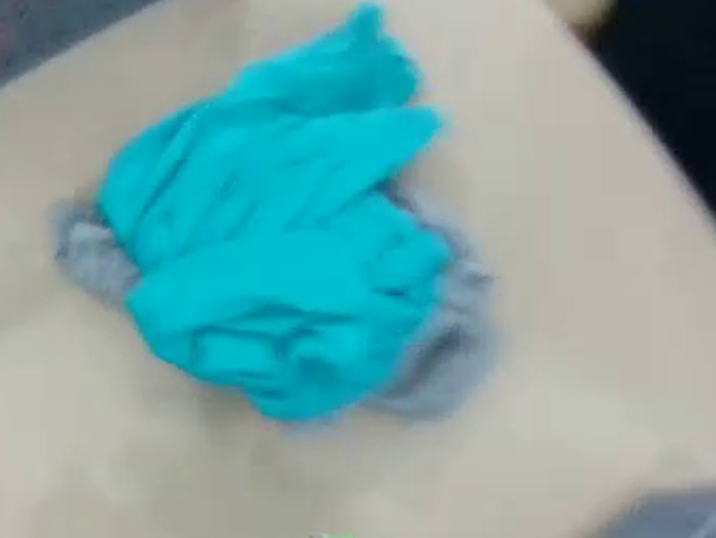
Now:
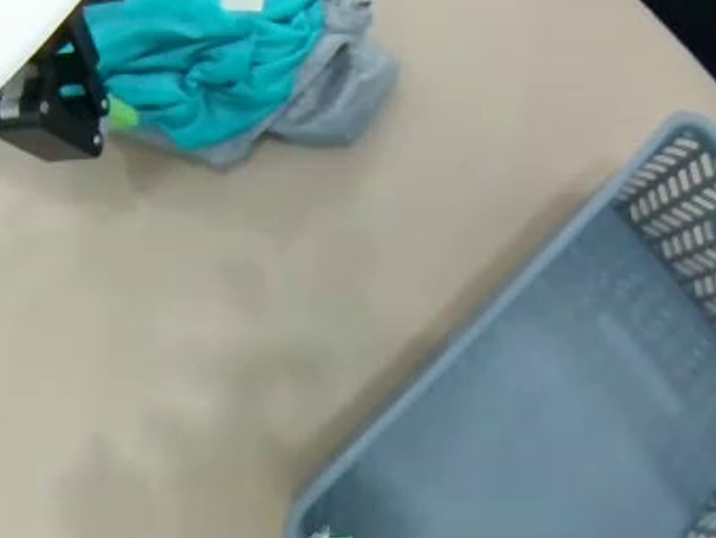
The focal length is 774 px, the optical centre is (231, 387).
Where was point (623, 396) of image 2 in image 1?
out of view
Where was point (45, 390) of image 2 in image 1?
out of view
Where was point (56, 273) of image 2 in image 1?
[98, 485]
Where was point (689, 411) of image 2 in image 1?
out of view
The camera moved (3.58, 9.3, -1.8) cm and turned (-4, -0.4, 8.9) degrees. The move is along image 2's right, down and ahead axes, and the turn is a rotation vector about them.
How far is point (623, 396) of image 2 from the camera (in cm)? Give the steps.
Same point in image 1: out of view, so can't triangulate
Depth ≈ 41.0 cm
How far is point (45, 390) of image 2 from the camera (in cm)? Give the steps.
Same point in image 1: out of view, so can't triangulate
Depth ≈ 40.4 cm
